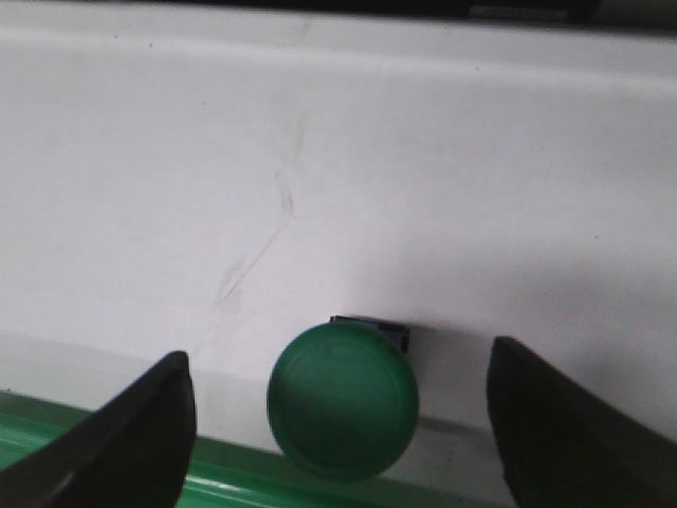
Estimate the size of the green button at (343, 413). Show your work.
True span ≈ 3.7 cm
Opposite edges: (343, 323), (343, 479)
Span in pixels = 479 − 323 = 156 px
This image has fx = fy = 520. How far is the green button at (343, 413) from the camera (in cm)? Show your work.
Distance from the camera = focal length × true span / span in pixels = 520 × 3.7 / 156 = 12.3 cm
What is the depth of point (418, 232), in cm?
21.1
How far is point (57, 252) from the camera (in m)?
0.232
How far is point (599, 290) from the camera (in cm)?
19.8
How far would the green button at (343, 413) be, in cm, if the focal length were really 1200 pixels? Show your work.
Distance from the camera = focal length × true span / span in pixels = 1200 × 3.7 / 156 = 28.5 cm
